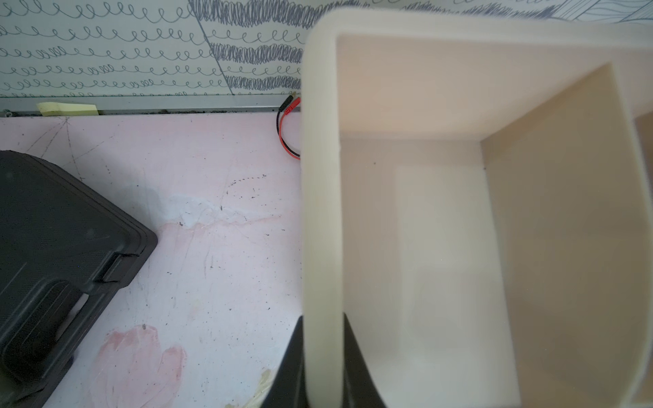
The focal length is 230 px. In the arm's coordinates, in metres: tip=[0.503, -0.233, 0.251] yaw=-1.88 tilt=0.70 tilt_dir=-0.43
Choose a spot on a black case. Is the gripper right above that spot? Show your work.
Black case: pixel (76, 248)
Going straight down, the gripper lands at: (322, 328)
Offset right in the picture ≈ -0.247 m
Offset up in the picture ≈ 0.036 m
Picture right, in the arm's axes = (cos(yaw), sin(yaw)) = (cos(-1.88), sin(-1.88)) = (-0.304, -0.953)
Picture up, in the arm's axes = (-sin(yaw), cos(yaw)) = (0.953, -0.304)
Move = offset right × picture right + offset up × picture up = -0.247 × (-0.304, -0.953) + 0.036 × (0.953, -0.304) = (0.109, 0.224) m
New position = tip + move = (0.503, -0.233) + (0.109, 0.224) = (0.612, -0.009) m
Distance to move = √(0.109² + 0.224²) = 0.249 m
Lined up (within 0.02 m)? 0.249 ≥ 0.02, so no
